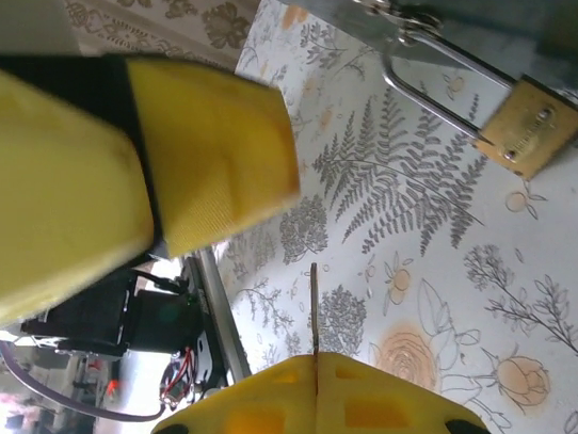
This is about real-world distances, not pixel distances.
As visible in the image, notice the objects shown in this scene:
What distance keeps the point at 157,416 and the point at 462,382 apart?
0.394m

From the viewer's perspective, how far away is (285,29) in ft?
1.467

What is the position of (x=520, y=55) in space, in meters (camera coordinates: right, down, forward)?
(0.079, -0.055, 0.136)

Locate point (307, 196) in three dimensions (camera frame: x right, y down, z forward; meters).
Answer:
(0.014, -0.015, 0.311)

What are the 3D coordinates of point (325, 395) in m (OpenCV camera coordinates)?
(0.006, 0.030, 0.071)

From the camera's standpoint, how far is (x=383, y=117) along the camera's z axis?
0.249 meters

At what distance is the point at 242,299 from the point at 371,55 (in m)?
0.226

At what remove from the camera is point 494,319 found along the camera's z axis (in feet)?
0.506

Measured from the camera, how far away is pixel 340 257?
25.4 cm

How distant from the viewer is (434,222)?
19.3 centimetres

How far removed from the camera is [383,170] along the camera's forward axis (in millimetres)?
237

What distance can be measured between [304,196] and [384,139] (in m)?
0.090

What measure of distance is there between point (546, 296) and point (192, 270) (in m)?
0.423

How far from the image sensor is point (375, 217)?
9.17 inches

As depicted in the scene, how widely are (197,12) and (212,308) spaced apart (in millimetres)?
441

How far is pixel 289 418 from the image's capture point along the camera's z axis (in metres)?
0.066

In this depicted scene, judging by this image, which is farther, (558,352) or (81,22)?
(81,22)

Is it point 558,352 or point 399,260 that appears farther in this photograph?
point 399,260

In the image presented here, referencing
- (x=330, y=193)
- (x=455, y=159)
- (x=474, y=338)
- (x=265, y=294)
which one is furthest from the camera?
(x=265, y=294)

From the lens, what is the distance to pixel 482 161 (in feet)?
0.578

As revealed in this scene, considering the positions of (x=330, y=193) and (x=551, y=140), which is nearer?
(x=551, y=140)

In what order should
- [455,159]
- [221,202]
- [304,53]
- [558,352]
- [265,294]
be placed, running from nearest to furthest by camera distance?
[221,202], [558,352], [455,159], [265,294], [304,53]

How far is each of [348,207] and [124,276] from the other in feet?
0.870
